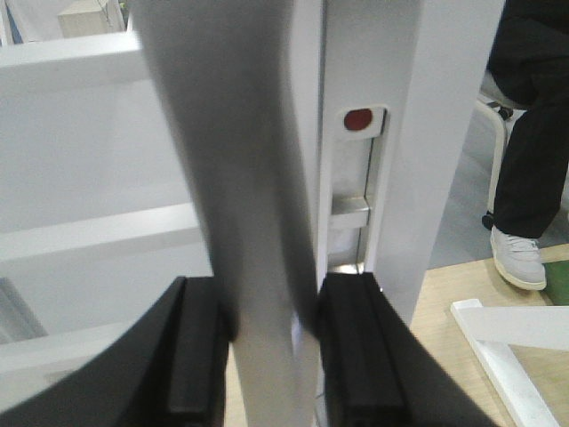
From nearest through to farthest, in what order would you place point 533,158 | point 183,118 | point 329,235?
1. point 183,118
2. point 329,235
3. point 533,158

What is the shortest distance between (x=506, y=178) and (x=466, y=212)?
28.4cm

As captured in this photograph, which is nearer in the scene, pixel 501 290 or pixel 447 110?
pixel 447 110

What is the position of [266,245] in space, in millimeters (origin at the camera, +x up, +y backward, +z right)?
(-10, -87, -1)

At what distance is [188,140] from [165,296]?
43 mm

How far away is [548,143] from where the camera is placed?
3.426 feet

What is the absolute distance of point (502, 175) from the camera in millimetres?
1172

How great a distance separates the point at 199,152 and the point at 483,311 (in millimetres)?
1091

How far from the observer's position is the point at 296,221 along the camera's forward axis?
87 mm

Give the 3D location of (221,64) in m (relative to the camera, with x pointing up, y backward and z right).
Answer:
(0.019, -0.064, -0.007)

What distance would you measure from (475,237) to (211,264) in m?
1.405

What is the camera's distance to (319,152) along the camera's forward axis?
0.759 ft

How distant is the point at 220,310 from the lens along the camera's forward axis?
99mm

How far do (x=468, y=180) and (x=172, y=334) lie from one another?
1.610 meters

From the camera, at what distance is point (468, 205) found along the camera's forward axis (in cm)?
144.4

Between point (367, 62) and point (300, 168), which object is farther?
point (367, 62)

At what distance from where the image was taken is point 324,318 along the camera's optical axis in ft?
0.328

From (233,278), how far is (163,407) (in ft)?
0.088

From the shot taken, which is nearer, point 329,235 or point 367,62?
point 367,62

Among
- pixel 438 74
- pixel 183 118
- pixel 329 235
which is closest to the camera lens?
pixel 183 118

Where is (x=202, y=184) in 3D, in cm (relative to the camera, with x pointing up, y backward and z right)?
(0.2, -7.8, -1.2)

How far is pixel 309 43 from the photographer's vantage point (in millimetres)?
189

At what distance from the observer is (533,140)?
1061mm
